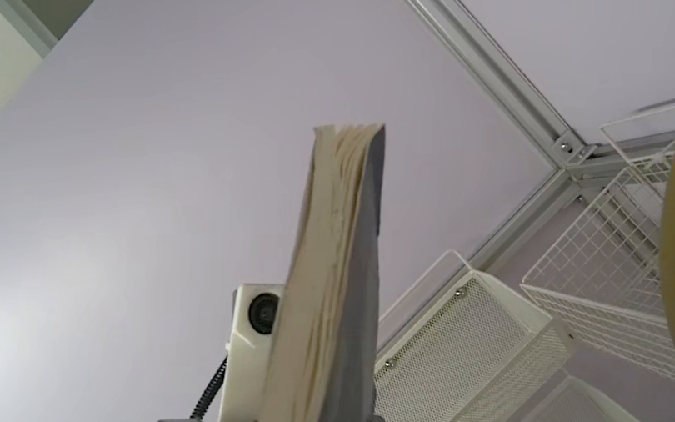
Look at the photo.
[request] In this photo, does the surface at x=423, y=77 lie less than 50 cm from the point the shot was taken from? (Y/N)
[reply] N
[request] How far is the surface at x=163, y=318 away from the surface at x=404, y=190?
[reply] 32.7 cm
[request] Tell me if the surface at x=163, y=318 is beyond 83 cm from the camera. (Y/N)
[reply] N
